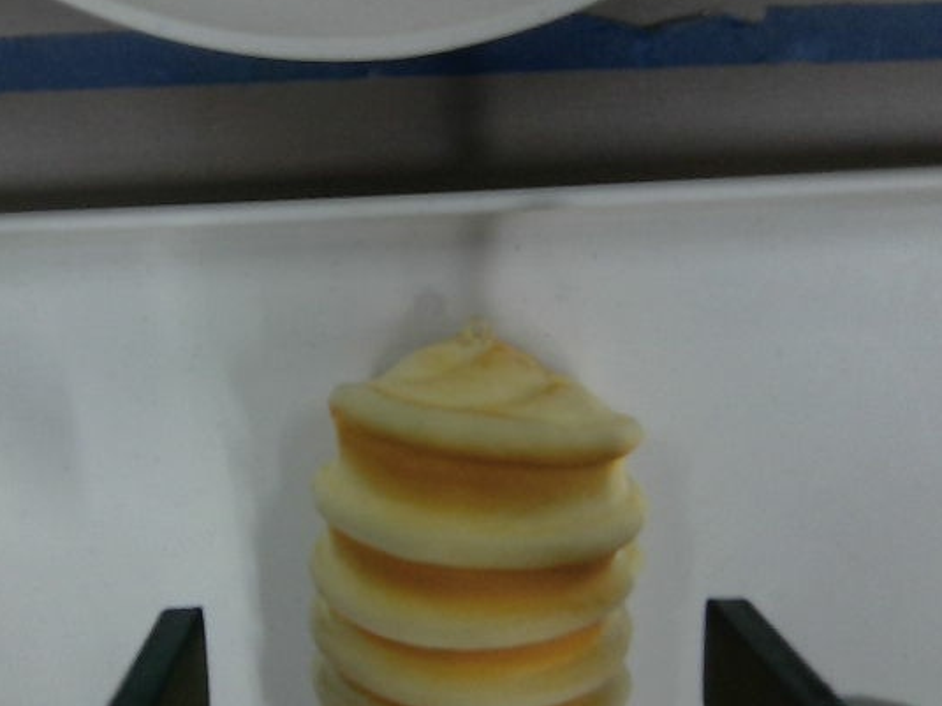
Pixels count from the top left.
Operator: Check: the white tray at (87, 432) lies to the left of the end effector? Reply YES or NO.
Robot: YES
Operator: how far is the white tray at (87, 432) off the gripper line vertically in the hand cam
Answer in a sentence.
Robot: That's 3.2cm up, gripper frame.
